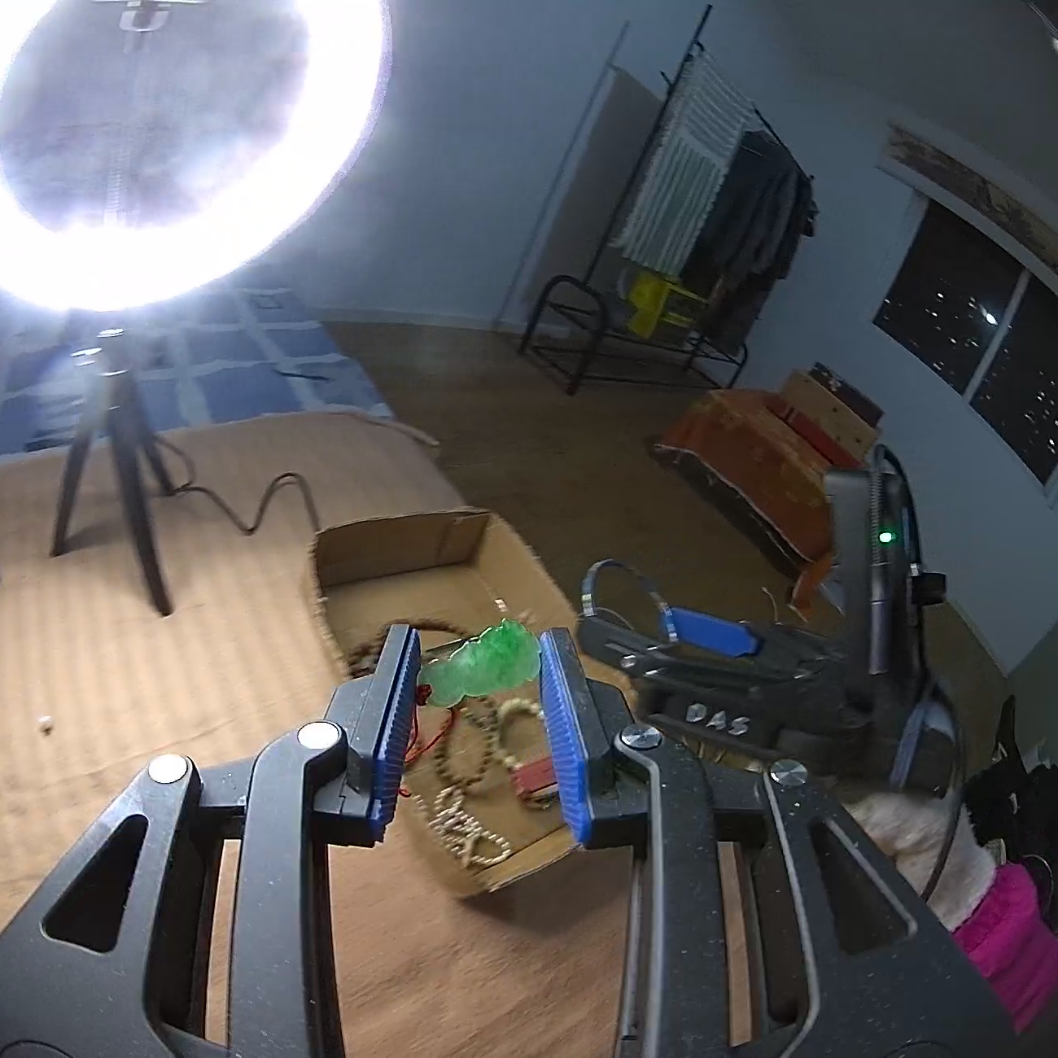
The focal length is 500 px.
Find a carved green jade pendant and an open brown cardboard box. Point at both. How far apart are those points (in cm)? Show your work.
Carved green jade pendant: pixel (480, 666), depth ≈ 11.6 cm
Open brown cardboard box: pixel (391, 540), depth ≈ 38.7 cm
Difference across the image ≈ 6.8 cm
Depth difference = 38.7 − 11.6 = 27.1 cm
Distance = √(difference across the image² + depth difference²) = √(6.8² + 27.1²) = 27.9 cm
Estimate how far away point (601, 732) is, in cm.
7.9
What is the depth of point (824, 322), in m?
2.308
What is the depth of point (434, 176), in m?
1.461
